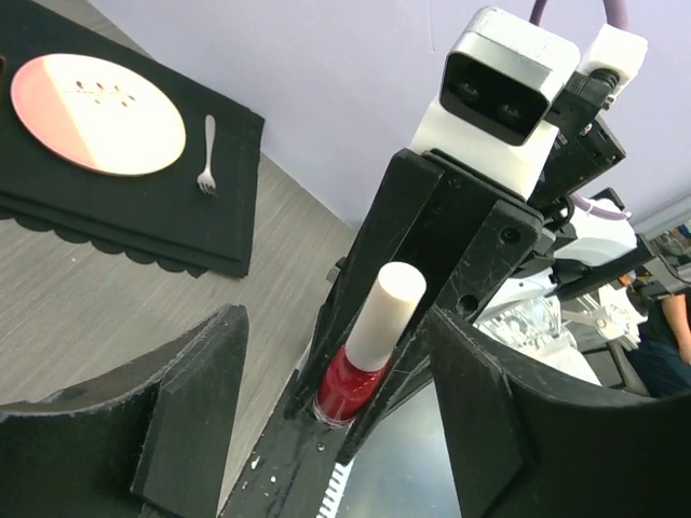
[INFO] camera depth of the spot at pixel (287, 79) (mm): 715
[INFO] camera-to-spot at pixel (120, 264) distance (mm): 499
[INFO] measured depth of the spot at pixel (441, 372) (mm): 127
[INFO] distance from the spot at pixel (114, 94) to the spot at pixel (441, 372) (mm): 656
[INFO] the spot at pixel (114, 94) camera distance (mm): 602
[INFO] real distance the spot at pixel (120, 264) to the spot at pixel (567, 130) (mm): 488
